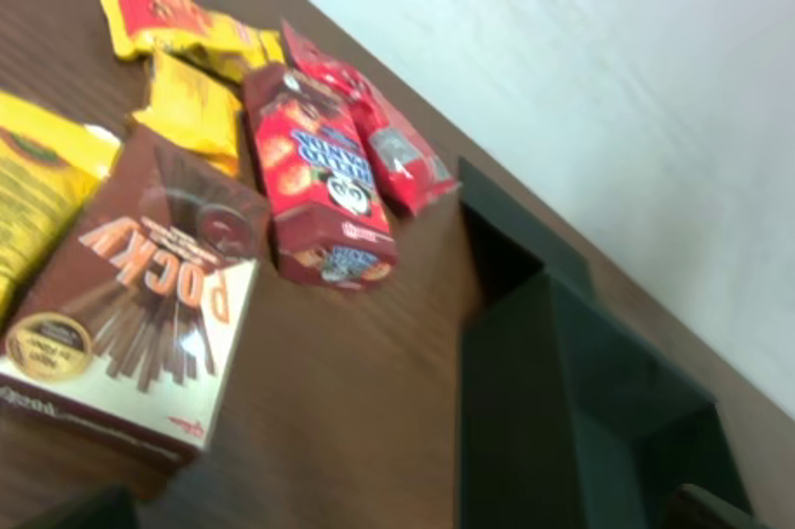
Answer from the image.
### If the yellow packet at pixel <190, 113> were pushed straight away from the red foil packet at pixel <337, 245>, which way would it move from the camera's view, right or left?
Left

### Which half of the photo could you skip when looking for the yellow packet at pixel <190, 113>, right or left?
Right

